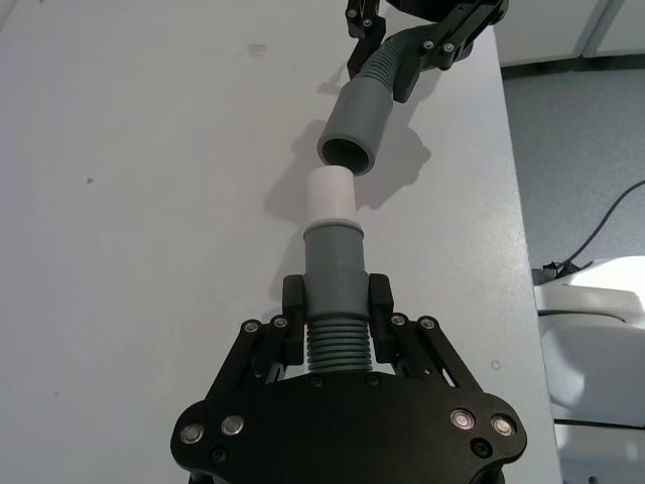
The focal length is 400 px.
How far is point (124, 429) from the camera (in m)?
0.211
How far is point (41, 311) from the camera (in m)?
0.246
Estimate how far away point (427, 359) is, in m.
0.128
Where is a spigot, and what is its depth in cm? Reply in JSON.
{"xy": [330, 197], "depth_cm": 16.0}
